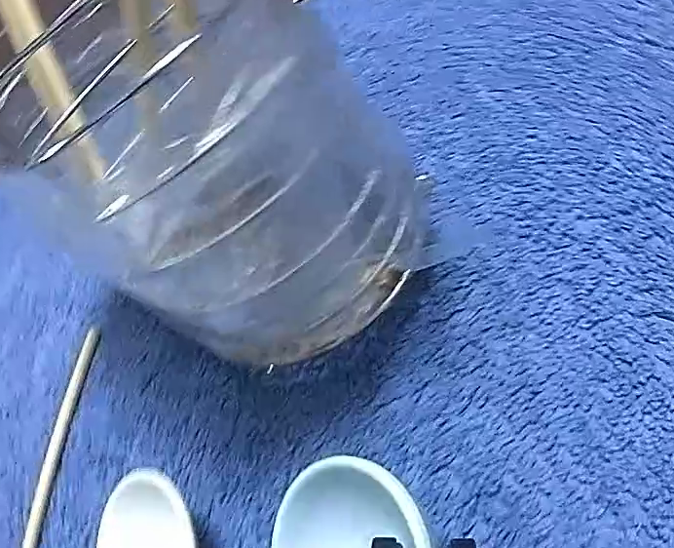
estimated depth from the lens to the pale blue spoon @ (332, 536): 126mm
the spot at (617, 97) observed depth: 185mm
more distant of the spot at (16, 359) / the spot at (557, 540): the spot at (16, 359)
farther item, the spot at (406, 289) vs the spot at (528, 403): the spot at (406, 289)
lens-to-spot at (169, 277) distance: 148mm
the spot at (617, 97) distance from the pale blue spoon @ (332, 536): 166mm
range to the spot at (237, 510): 152mm
